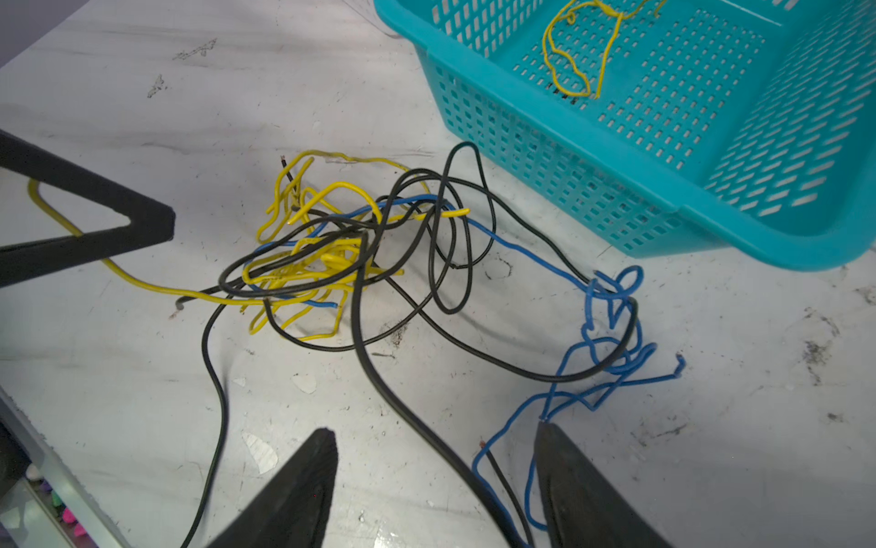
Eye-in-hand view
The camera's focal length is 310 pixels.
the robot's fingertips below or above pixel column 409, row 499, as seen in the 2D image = above
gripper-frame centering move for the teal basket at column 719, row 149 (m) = right 0.232, up 0.054
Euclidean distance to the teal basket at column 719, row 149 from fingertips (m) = 0.307
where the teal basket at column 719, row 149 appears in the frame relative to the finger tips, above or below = above
